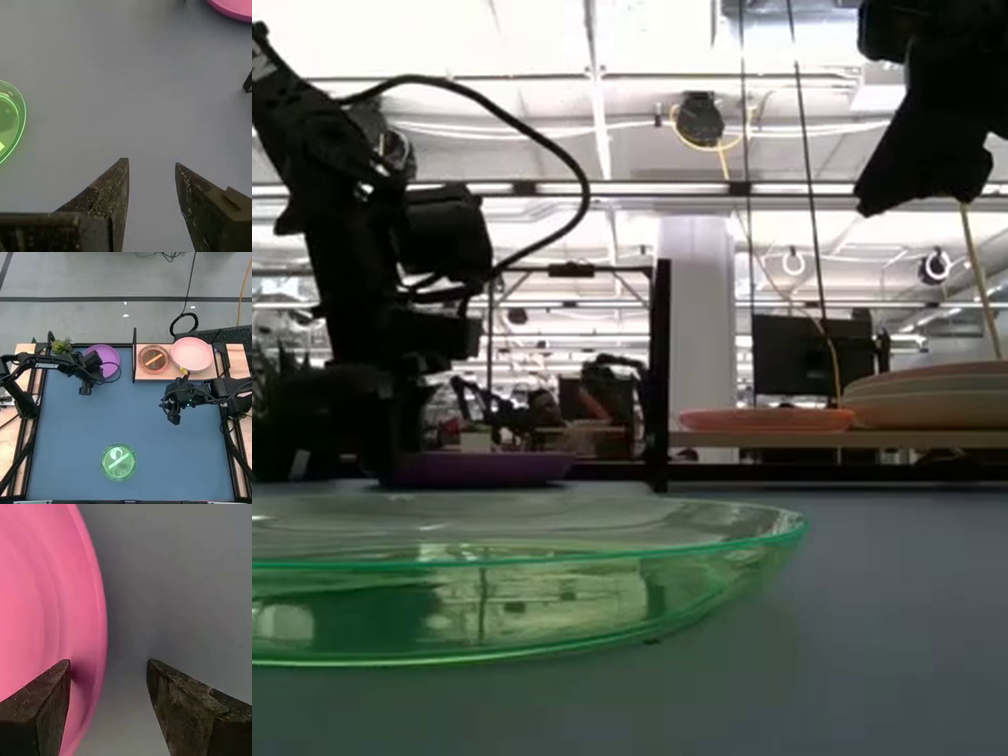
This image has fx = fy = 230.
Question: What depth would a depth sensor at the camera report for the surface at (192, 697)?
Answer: About 7.2 cm.

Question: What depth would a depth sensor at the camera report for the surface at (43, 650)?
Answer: About 11.2 cm.

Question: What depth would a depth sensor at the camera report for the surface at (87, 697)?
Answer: About 10.1 cm.

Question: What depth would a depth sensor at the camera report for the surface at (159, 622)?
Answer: About 10.9 cm.

